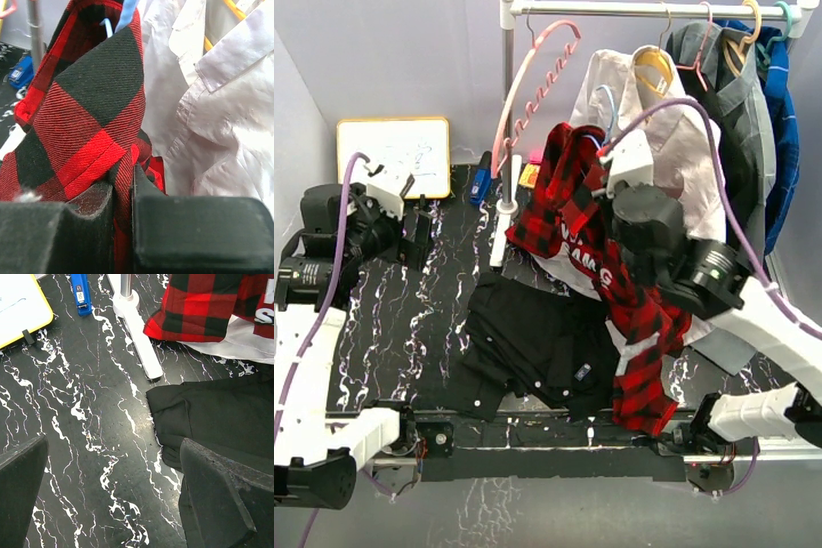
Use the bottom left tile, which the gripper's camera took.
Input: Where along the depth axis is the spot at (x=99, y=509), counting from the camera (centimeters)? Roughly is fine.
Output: 42 cm or so.
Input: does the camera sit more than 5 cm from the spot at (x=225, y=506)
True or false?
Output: True
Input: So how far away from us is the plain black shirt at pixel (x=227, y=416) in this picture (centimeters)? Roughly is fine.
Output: The camera is 41 cm from the plain black shirt at pixel (x=227, y=416).
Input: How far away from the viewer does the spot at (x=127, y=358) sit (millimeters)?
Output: Looks like 476 mm.
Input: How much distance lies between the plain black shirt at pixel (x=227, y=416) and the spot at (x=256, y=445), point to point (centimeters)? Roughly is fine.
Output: About 7 cm.
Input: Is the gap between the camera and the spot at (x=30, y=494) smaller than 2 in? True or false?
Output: False
